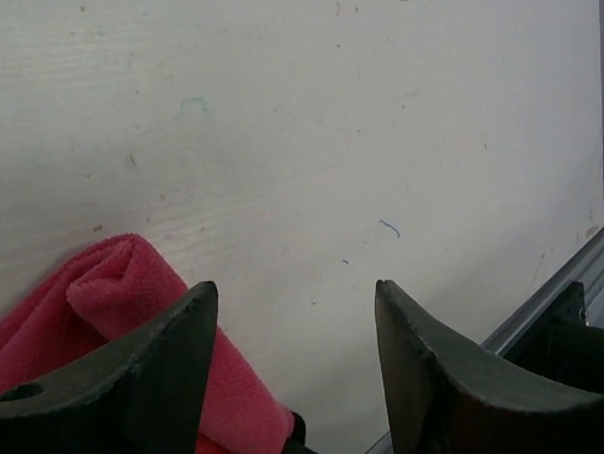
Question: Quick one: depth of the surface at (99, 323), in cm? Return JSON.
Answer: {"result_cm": 17.1}

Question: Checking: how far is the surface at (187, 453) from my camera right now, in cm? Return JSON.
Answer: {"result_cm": 11.3}

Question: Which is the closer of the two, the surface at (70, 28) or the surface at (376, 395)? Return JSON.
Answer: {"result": "surface at (70, 28)"}

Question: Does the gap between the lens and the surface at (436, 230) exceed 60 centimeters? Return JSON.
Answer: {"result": false}

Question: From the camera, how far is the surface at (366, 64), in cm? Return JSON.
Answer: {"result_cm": 27.7}

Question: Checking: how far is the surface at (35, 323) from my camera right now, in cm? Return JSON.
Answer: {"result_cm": 16.4}

